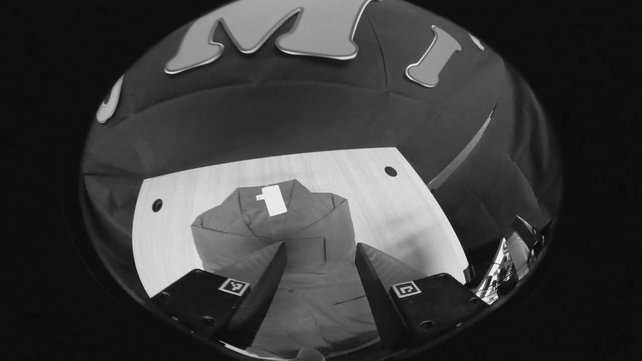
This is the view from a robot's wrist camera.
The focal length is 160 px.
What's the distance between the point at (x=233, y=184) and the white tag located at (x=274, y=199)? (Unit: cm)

15 centimetres

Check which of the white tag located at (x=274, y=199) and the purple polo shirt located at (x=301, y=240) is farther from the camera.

the white tag

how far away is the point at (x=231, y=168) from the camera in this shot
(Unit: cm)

49 centimetres

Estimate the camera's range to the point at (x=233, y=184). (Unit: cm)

45 centimetres

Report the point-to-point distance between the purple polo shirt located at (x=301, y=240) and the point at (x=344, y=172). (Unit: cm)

30 centimetres

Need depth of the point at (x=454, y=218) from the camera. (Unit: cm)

78 centimetres

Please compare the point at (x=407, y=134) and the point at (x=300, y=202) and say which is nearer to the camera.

the point at (x=300, y=202)

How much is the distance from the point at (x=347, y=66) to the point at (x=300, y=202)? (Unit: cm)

41 centimetres

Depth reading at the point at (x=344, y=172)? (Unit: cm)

55 centimetres

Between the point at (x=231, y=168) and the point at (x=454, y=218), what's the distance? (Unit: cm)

129 centimetres

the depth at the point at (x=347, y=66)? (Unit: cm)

25 centimetres

